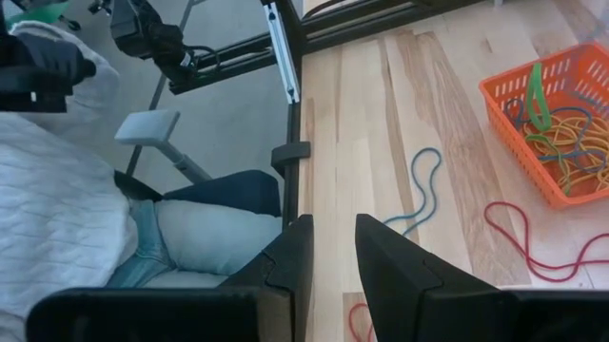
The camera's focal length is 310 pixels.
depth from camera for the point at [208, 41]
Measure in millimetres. Estimated at 2344 millimetres.
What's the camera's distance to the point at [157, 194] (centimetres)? 91.8 centimetres.
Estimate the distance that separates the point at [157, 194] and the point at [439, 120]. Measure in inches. Roughly 32.3 inches.
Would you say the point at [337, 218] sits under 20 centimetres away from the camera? nope
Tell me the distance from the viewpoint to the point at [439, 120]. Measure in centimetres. The depth is 39.0 centimetres.
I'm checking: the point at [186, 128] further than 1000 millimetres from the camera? yep
